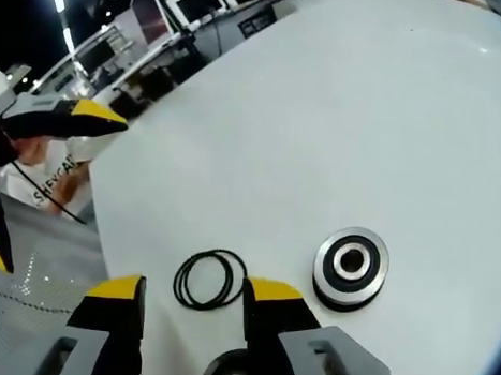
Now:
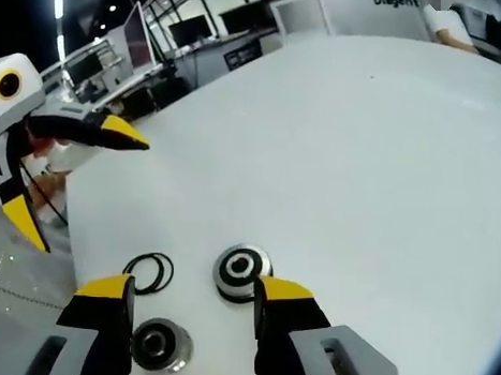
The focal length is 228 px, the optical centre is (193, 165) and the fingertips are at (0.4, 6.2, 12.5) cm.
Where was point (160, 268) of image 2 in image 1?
[227, 270]
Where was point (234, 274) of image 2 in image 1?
[344, 274]
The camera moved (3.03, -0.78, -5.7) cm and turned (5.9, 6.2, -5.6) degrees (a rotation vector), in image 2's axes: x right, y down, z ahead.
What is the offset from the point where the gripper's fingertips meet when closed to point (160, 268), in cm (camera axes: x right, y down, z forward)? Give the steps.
Match in image 1: (227, 270)
Lens distortion: small
Corrected for the turn = (227, 270) rotated by (-5.9, -6.2, 5.6) degrees = (191, 301)
Shift in y = 301 - 268 = 33 px
Pixels from centre = 301 - 165 = 136 px
Depth = (focal length · move down - pixels from centre · move ahead) / shift = (228 · (-0.78) - 136 · (-5.7)) / 33 = (-177.84 - (-775.2)) / 33 = 597.36 / 33 = 18.1 cm
Right of the camera ≈ -2.9 cm
Down from the camera ≈ 8.9 cm
From the fingertips = (right, down, depth) - fingertips = (-2.9, 8.9, 18.1) - (0.4, 6.2, 12.5) = (-3.3, 2.7, 5.6) cm
Would the fingertips close on that exact spot? no
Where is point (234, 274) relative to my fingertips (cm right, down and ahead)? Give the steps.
Match in image 1: (344, 274)
Lens distortion: too large to triangulate
Depth ≈ 14.0 cm
Right of the camera ≈ 2.7 cm
Down from the camera ≈ 7.4 cm
From the fingertips = (right, down, depth) - fingertips = (2.7, 7.4, 14.0) - (0.4, 6.2, 12.5) = (2.3, 1.2, 1.5) cm
Would the fingertips close on that exact spot? maybe
